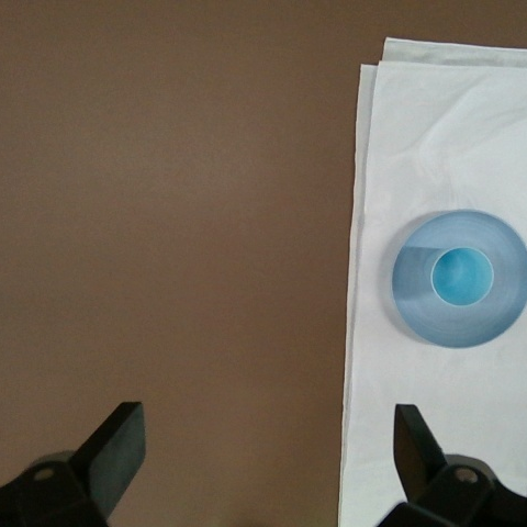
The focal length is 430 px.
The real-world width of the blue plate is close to 197 mm.
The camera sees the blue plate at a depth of 622 mm.
